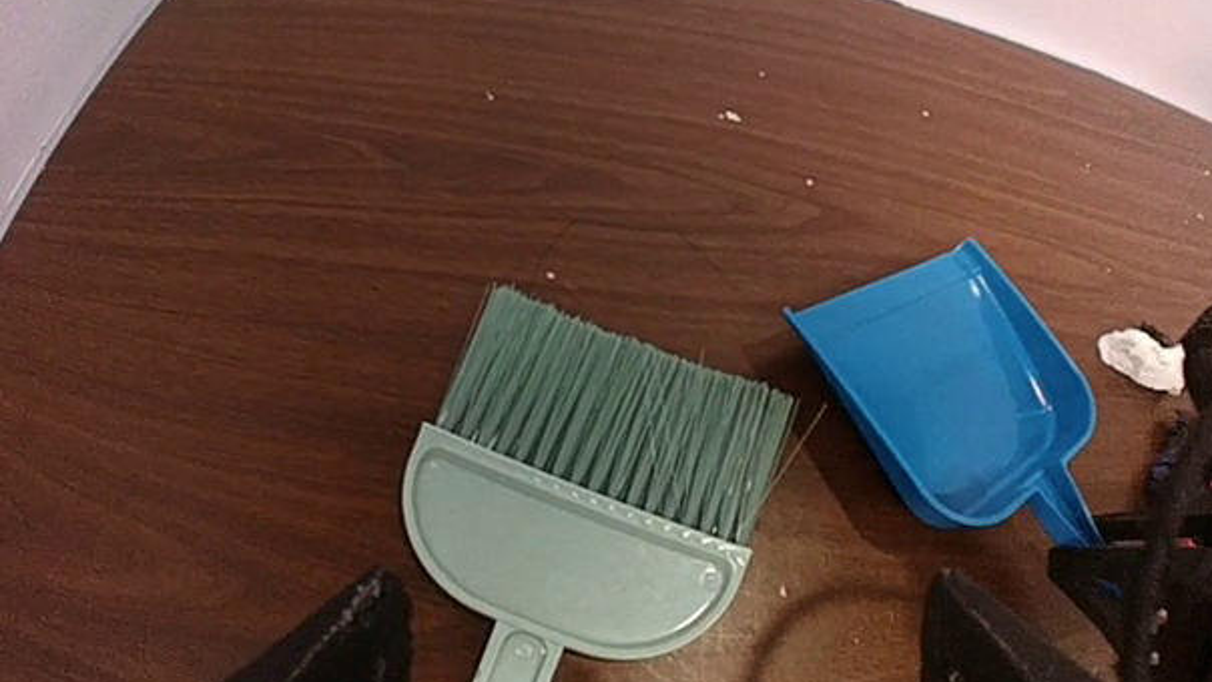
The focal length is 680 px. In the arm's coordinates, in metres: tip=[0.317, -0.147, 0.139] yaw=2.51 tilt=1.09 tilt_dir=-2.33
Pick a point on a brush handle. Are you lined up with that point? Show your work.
Brush handle: at (518, 660)
Going straight down, the gripper lands at: (576, 660)
Offset right in the picture ≈ -0.018 m
Offset up in the picture ≈ -0.002 m
Picture right, in the arm's axes = (cos(yaw), sin(yaw)) = (cos(2.51), sin(2.51)) = (-0.807, 0.590)
Picture up, in the arm's axes = (-sin(yaw), cos(yaw)) = (-0.590, -0.807)
Move = offset right × picture right + offset up × picture up = -0.018 × (-0.807, 0.590) + (-0.002) × (-0.590, -0.807) = (0.016, -0.009) m
New position = tip + move = (0.317, -0.147) + (0.016, -0.009) = (0.333, -0.156) m
Distance to move = √(0.016² + (-0.009)²) = 0.018 m
Lined up (within 0.02 m)? 0.018 < 0.02, so yes
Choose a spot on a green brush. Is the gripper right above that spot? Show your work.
Green brush: at (590, 474)
Going straight down, the gripper lands at: (576, 660)
Offset right in the picture ≈ 0.002 m
Offset up in the picture ≈ 0.063 m
Picture right, in the arm's axes = (cos(yaw), sin(yaw)) = (cos(2.51), sin(2.51)) = (-0.807, 0.590)
Picture up, in the arm's axes = (-sin(yaw), cos(yaw)) = (-0.590, -0.807)
Move = offset right × picture right + offset up × picture up = 0.002 × (-0.807, 0.590) + 0.063 × (-0.590, -0.807) = (-0.039, -0.050) m
New position = tip + move = (0.317, -0.147) + (-0.039, -0.050) = (0.278, -0.197) m
Distance to move = √((-0.039)² + (-0.050)²) = 0.063 m
Lined up (within 0.02 m)? 0.063 ≥ 0.02, so no
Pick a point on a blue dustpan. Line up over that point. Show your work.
Blue dustpan: at (974, 410)
Going straight down, the gripper lands at: (576, 660)
Offset right in the picture ≈ 0.161 m
Offset up in the picture ≈ 0.097 m
Picture right, in the arm's axes = (cos(yaw), sin(yaw)) = (cos(2.51), sin(2.51)) = (-0.807, 0.590)
Picture up, in the arm's axes = (-sin(yaw), cos(yaw)) = (-0.590, -0.807)
Move = offset right × picture right + offset up × picture up = 0.161 × (-0.807, 0.590) + 0.097 × (-0.590, -0.807) = (-0.187, 0.017) m
New position = tip + move = (0.317, -0.147) + (-0.187, 0.017) = (0.130, -0.130) m
Distance to move = √((-0.187)² + 0.017²) = 0.188 m
Lined up before moving (within 0.02 m)? 0.188 ≥ 0.02, so no
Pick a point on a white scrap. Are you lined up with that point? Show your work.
White scrap: at (1130, 350)
Going straight down, the gripper lands at: (576, 660)
Offset right in the picture ≈ 0.288 m
Offset up in the picture ≈ 0.136 m
Picture right, in the arm's axes = (cos(yaw), sin(yaw)) = (cos(2.51), sin(2.51)) = (-0.807, 0.590)
Picture up, in the arm's axes = (-sin(yaw), cos(yaw)) = (-0.590, -0.807)
Move = offset right × picture right + offset up × picture up = 0.288 × (-0.807, 0.590) + 0.136 × (-0.590, -0.807) = (-0.313, 0.060) m
New position = tip + move = (0.317, -0.147) + (-0.313, 0.060) = (0.004, -0.087) m
Distance to move = √((-0.313)² + 0.060²) = 0.319 m
Lined up (within 0.02 m)? 0.319 ≥ 0.02, so no
